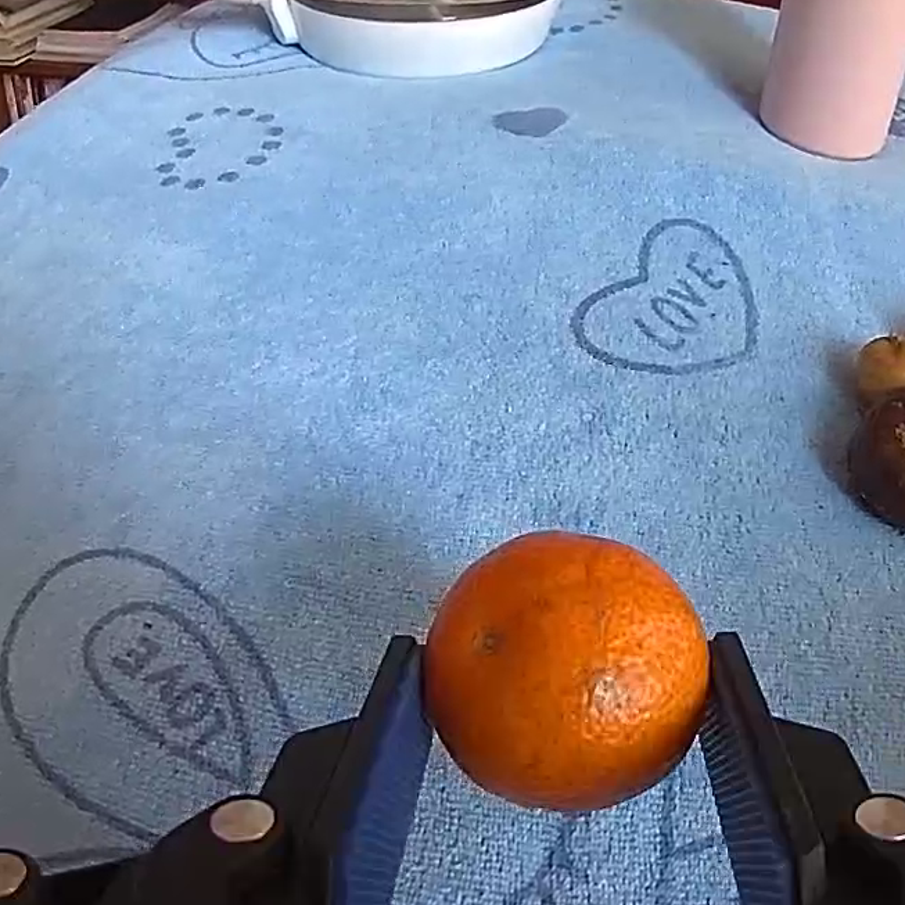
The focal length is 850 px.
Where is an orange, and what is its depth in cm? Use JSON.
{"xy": [567, 670], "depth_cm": 10.0}
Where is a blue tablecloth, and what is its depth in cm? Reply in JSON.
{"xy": [297, 358], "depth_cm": 23.2}
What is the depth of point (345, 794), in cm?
8.2
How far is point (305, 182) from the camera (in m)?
0.291
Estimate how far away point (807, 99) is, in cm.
35.3
